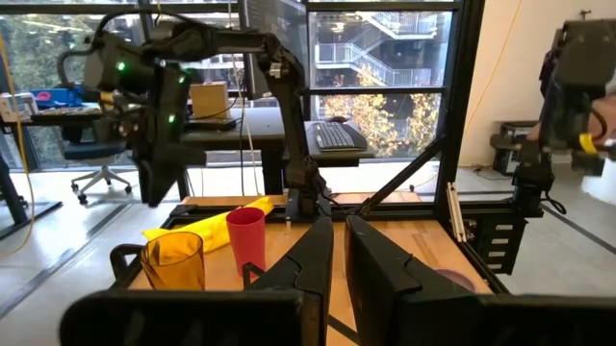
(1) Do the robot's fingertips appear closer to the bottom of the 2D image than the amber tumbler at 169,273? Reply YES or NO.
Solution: NO
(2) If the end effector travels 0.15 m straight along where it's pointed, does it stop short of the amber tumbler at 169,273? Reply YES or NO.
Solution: YES
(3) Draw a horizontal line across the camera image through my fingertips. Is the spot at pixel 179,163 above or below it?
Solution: above
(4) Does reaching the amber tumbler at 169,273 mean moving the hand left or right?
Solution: left
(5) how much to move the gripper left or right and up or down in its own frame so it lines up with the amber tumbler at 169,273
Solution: left 0.218 m; down 0.235 m
